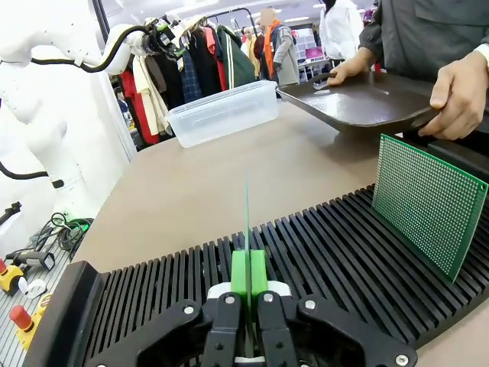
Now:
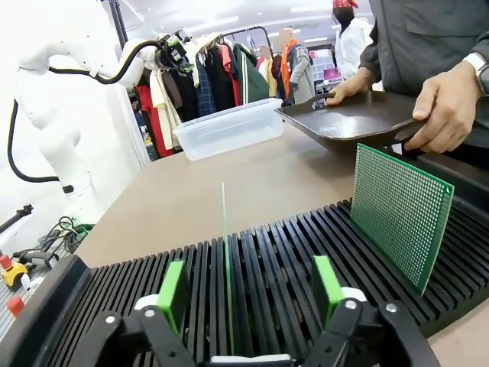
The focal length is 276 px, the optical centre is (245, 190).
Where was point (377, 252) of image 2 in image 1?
[404, 242]
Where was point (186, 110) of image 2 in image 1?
[170, 94]
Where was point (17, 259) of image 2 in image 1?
[11, 261]
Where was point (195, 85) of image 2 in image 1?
[180, 68]
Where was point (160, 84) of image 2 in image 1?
[143, 69]
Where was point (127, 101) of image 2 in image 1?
[110, 88]
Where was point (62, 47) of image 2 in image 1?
[45, 37]
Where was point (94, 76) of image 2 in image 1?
[79, 65]
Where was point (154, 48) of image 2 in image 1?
[141, 33]
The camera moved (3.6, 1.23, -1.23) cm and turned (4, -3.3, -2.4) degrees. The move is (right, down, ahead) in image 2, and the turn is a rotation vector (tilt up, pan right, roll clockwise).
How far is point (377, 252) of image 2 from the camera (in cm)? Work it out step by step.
In image 1: (404, 242)
Lens distortion: too large to triangulate
Estimated depth: about 20.3 cm
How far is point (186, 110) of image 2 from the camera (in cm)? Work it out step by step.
In image 1: (170, 94)
Lens distortion: too large to triangulate
Estimated depth: about 195.7 cm
